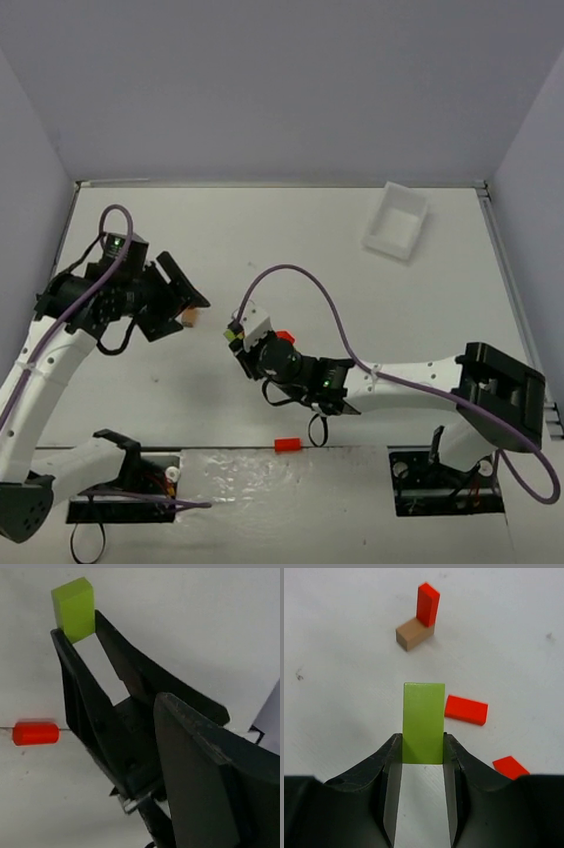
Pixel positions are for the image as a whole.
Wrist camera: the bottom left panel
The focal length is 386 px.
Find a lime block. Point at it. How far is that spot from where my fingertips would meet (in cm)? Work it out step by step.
Where the fingertips would meet: pixel (74, 698), depth ≈ 14.9 cm
Lime block: pixel (74, 607), depth ≈ 24.9 cm
Ahead = object depth - fingertip depth = 24.9 - 14.9 = 10.0 cm
Right of the fingertips ≈ -0.4 cm
Down from the fingertips ≈ -4.7 cm
Total distance = √(ahead² + right² + down²) = √(10.0² + (-0.4)² + (-4.7)²) = 11.1 cm
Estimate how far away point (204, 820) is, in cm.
8.7
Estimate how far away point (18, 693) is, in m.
0.422
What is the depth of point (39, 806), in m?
0.536
